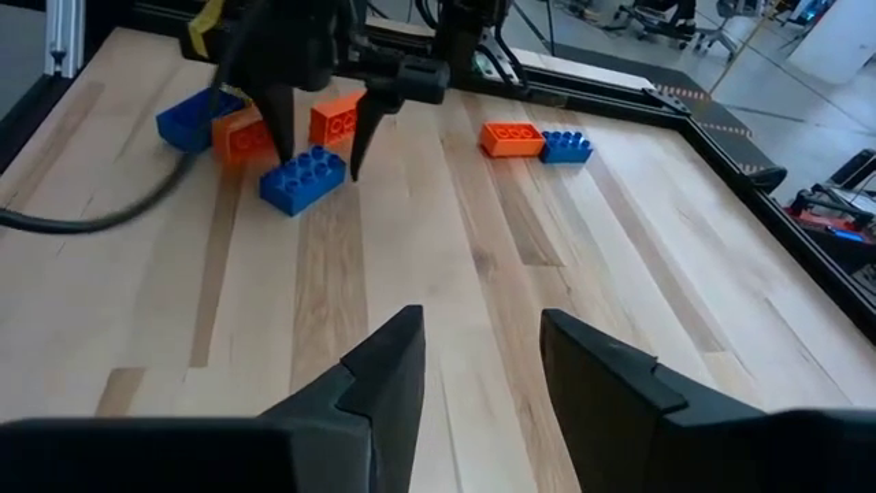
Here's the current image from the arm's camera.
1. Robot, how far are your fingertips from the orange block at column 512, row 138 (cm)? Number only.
38.8
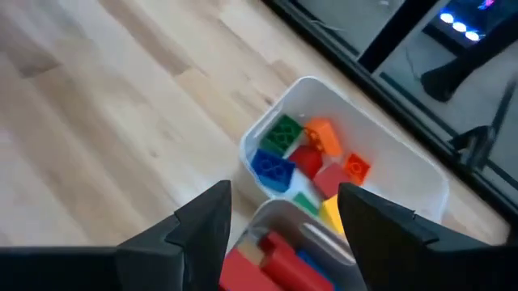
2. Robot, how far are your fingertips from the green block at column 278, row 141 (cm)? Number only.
20.1
